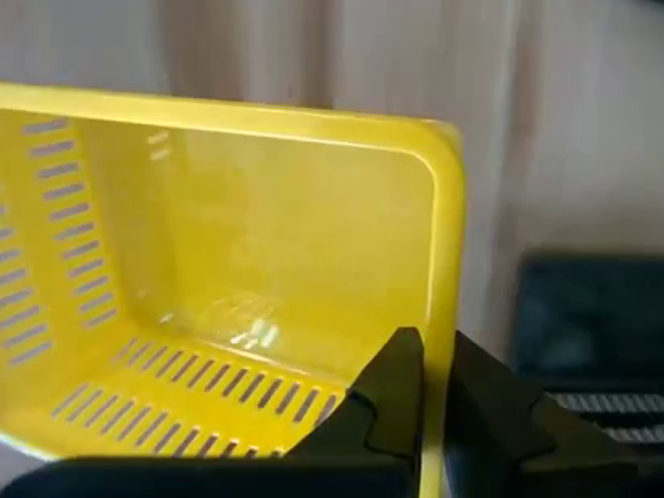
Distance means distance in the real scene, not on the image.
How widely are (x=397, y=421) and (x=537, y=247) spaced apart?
0.804 ft

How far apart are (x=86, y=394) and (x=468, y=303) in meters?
0.20

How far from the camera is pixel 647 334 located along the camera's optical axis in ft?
0.96

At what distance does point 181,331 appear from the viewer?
19.8 centimetres

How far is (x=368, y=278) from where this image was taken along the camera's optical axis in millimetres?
159

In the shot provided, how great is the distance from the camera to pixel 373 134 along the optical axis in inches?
3.26

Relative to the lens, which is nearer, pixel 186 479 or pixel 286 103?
pixel 186 479

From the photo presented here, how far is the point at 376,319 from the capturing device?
164 millimetres

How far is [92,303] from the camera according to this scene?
190mm

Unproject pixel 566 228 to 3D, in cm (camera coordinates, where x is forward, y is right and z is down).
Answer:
(28.0, 13.1, -1.2)

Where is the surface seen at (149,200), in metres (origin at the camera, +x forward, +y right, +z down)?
(0.179, -0.059, -0.016)

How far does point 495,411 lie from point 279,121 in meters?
0.06

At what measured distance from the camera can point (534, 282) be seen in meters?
0.29

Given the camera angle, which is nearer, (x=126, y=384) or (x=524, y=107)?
(x=126, y=384)

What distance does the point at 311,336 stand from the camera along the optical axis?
178 mm

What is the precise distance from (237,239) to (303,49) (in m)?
0.13

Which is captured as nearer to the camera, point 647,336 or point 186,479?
point 186,479

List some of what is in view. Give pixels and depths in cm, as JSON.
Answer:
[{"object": "yellow basket", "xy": [200, 268], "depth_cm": 18.5}]
